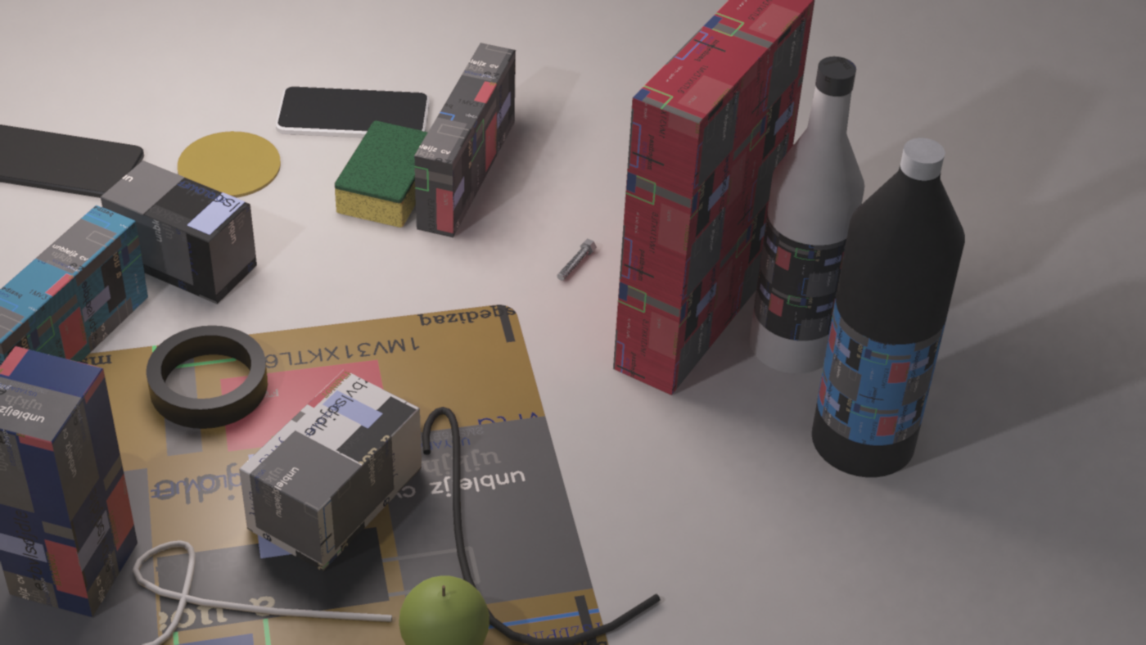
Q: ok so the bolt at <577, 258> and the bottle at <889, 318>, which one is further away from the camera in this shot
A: The bolt
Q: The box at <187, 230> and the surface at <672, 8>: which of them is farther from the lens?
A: The surface at <672, 8>
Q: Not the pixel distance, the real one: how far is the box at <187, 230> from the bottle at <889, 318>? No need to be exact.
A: 62 centimetres
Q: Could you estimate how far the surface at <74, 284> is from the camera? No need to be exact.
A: 156 centimetres
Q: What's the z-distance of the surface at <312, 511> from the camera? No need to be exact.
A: 141 centimetres
